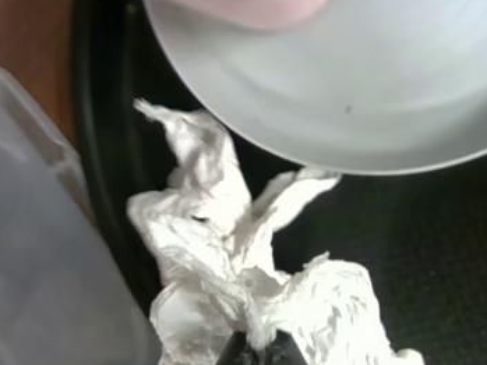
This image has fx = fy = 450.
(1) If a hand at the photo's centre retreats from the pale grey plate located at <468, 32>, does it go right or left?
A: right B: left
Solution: B
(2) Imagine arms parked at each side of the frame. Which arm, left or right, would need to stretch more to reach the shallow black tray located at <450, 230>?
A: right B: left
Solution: B
